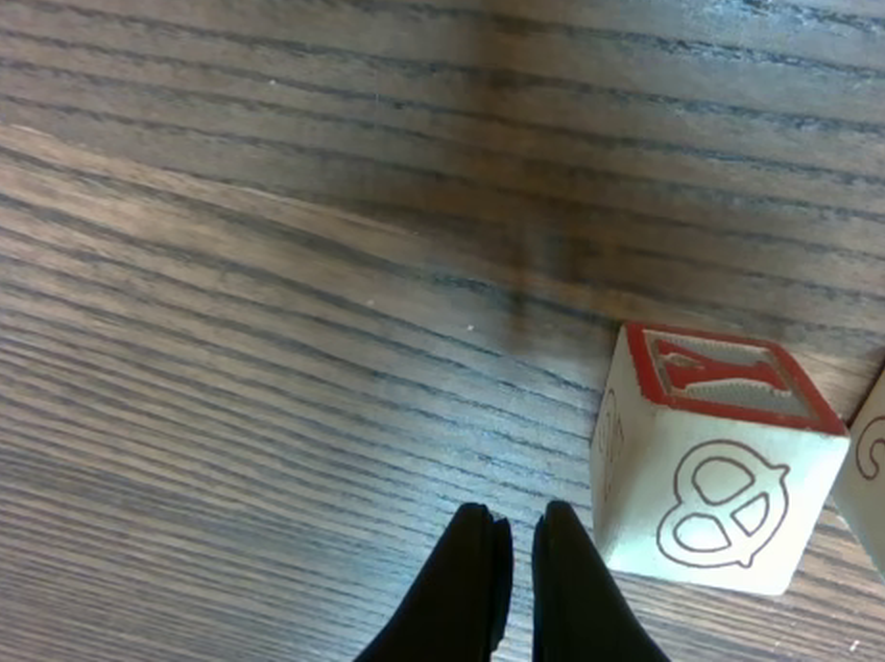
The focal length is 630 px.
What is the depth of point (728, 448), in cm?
8.6
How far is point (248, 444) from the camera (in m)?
0.131
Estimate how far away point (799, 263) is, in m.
0.106
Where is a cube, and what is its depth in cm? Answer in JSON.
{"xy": [720, 442], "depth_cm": 8.6}
